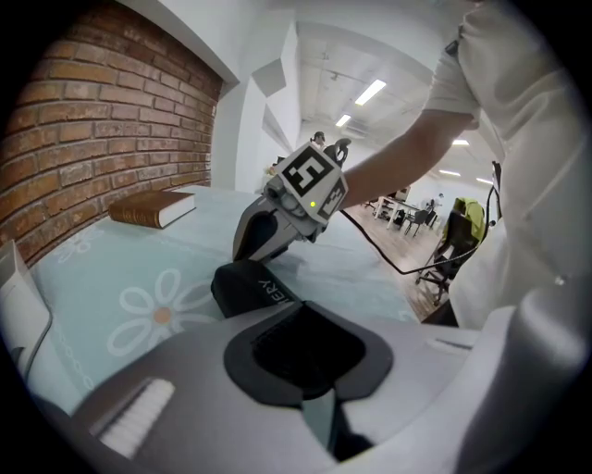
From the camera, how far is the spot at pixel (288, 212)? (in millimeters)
195 mm
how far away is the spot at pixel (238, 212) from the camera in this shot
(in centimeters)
42.3 cm
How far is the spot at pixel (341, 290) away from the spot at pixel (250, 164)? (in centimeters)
118.9 cm
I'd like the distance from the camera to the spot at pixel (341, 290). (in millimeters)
218 mm
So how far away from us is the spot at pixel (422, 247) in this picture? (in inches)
105.4 in
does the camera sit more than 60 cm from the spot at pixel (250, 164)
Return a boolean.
True
